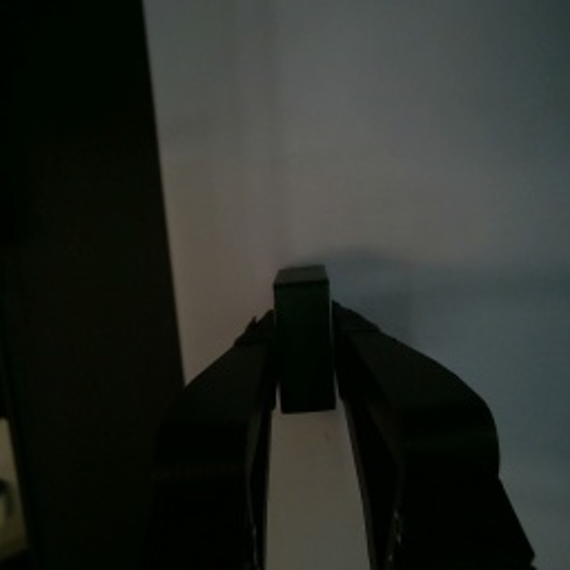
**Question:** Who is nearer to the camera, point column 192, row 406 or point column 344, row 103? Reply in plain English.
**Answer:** I'd say point column 192, row 406.

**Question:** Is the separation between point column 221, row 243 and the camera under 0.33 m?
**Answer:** yes

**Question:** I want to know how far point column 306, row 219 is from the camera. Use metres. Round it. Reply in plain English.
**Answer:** 0.17 m from the camera.

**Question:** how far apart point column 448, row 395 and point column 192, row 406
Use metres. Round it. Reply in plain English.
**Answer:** Approximately 0.06 m.

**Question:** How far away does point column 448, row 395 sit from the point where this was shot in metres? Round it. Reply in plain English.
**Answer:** I'd estimate 0.08 m.

